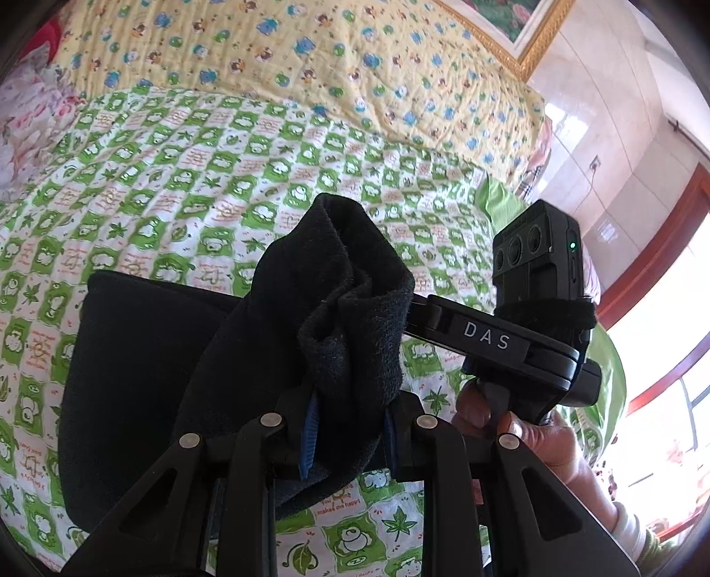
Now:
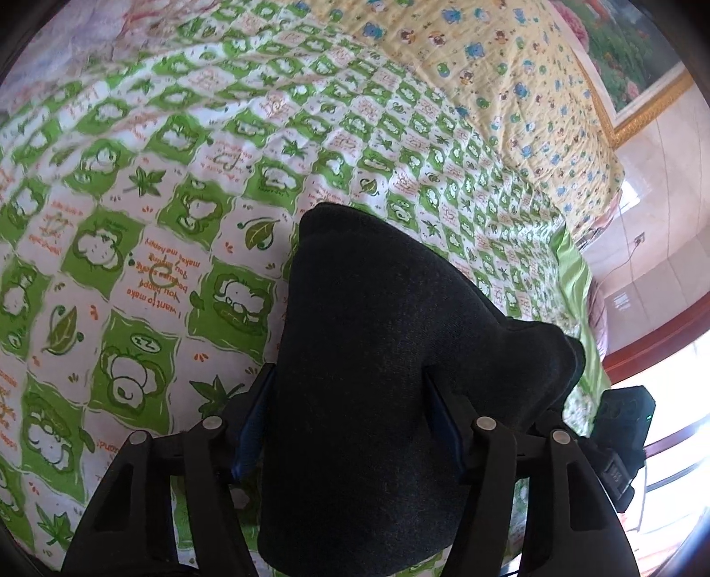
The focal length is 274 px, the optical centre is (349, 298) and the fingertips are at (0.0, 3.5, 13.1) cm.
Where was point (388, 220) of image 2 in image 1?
[194, 257]
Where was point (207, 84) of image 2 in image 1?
[66, 200]
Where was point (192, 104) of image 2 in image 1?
[54, 224]
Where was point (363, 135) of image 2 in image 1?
[187, 185]
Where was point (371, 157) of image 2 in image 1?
[192, 203]
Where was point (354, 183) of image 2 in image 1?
[165, 237]
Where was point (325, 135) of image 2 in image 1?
[146, 204]
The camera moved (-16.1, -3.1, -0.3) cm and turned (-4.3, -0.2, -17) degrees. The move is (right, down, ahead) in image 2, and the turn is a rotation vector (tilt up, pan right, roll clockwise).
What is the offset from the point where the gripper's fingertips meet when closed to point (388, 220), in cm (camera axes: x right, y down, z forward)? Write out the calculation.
In image 1: (194, 257)
Lens distortion: too large to triangulate
Depth by eye ≈ 23.3 cm
Right of the camera ≈ 3.5 cm
Down from the camera ≈ -6.9 cm
From the fingertips = (right, down, depth) - fingertips = (3.5, -6.9, 23.3) - (0.0, 3.5, 13.1) = (3.5, -10.4, 10.2) cm
Between the fingers? no
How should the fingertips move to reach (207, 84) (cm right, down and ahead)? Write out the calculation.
In image 1: (66, 200)
Lens distortion: too large to triangulate
Depth by eye ≈ 16.5 cm
Right of the camera ≈ -12.8 cm
Down from the camera ≈ -19.4 cm
From the fingertips = (right, down, depth) - fingertips = (-12.8, -19.4, 16.5) - (0.0, 3.5, 13.1) = (-12.8, -22.9, 3.4) cm
Between the fingers? no
